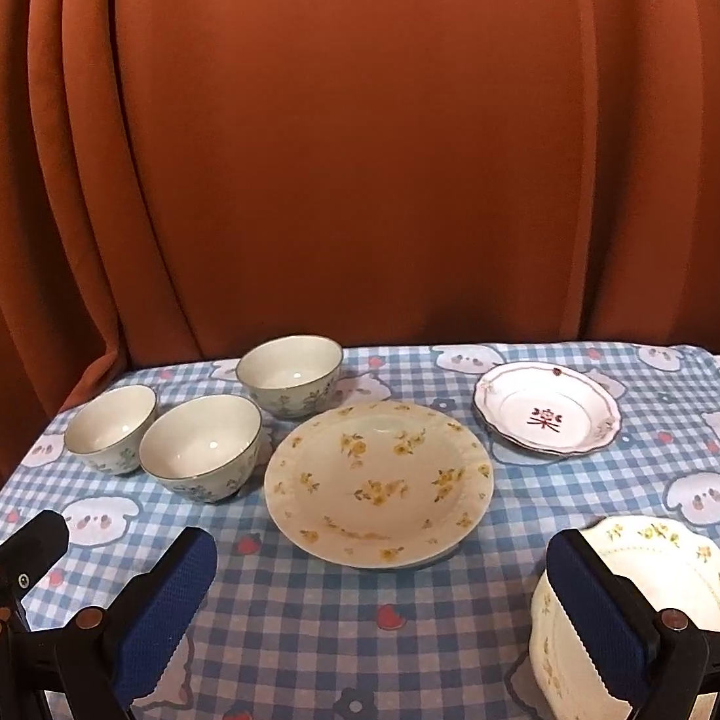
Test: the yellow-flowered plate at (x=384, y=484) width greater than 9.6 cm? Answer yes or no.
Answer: Yes
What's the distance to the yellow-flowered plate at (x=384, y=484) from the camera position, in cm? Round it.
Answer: 37 cm
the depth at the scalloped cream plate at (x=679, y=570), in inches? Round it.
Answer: 10 in
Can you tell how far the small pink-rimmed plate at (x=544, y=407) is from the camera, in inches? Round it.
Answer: 18 in
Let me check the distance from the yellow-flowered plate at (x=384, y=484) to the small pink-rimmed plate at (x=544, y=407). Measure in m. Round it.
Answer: 0.22 m
